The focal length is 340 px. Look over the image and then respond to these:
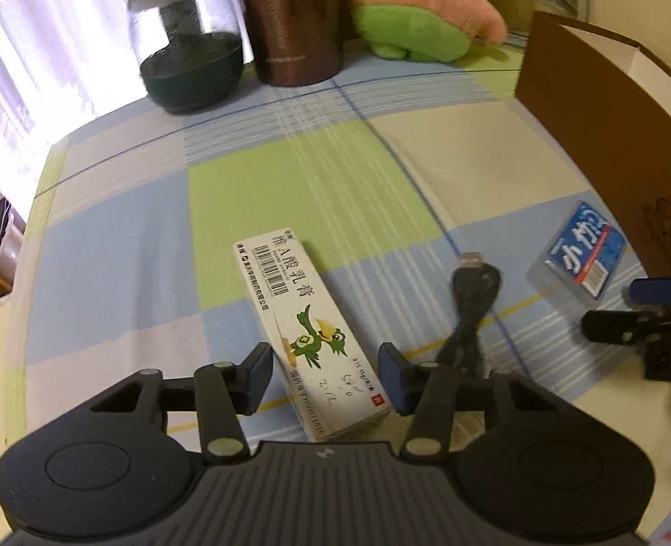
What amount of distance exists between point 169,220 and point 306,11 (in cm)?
25.2

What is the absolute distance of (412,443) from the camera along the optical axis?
64 millimetres

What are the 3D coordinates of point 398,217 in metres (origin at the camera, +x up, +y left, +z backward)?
(0.041, -0.046, -0.244)

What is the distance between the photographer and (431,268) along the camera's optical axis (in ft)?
0.728

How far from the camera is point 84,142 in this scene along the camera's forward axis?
325mm

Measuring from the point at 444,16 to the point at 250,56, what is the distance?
0.243m

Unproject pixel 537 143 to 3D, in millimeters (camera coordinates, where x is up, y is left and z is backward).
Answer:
(131, -209, -284)

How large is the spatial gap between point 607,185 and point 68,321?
0.483 metres

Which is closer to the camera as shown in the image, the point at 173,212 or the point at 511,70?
the point at 173,212

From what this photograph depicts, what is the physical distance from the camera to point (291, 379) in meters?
0.143

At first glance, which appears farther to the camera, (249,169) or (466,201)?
(249,169)

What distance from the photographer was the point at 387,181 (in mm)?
263

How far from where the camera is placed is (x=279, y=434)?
0.171 metres

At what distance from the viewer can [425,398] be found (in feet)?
0.272

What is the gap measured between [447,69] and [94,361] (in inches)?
18.80

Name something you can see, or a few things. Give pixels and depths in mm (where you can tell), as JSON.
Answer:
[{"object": "ointment box", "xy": [307, 324], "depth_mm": 159}, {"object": "coiled USB cable", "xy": [471, 306]}]

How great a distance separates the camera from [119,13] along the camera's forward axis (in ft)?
2.392
